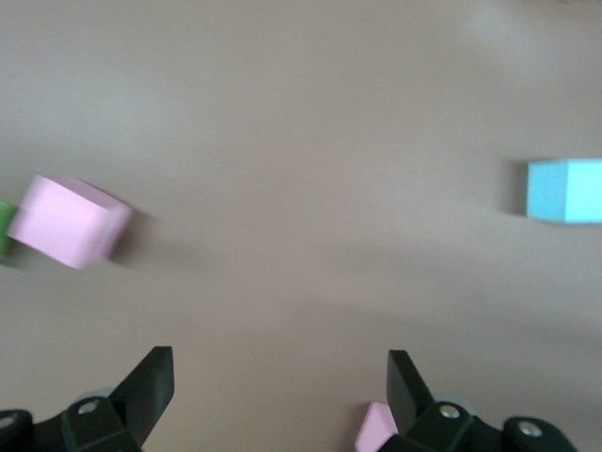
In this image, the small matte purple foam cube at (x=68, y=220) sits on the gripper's left.
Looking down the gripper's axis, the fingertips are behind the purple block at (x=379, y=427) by 22.7 cm.
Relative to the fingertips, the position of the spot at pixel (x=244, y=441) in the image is lower.
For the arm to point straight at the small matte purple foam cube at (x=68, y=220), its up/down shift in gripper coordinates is 5.6 cm up.
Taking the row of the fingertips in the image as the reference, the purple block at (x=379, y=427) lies below it.
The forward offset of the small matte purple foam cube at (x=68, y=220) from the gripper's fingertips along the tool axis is 16.5 cm.
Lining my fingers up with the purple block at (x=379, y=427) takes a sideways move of 9.5 cm right.
